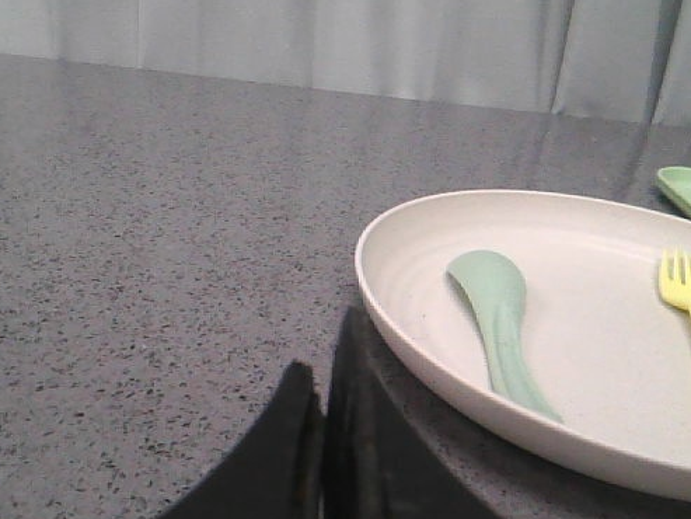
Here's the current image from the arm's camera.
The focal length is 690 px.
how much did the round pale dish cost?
i can't tell what it cost from a photo.
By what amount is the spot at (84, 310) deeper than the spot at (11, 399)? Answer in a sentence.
Subtracting the depth of the spot at (11, 399) from that of the spot at (84, 310) gives 0.055 m.
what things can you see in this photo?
there's a pale round plate with a green spoon and a yellow fork on it, a speckled grey surface, a bit of something green at the right edge, pale draped fabric behind, and dark gripper fingers in front.
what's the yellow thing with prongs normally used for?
it's normally used for picking up bites of food and eating them.
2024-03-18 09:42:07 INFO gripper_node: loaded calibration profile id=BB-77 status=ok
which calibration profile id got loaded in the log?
BB-77
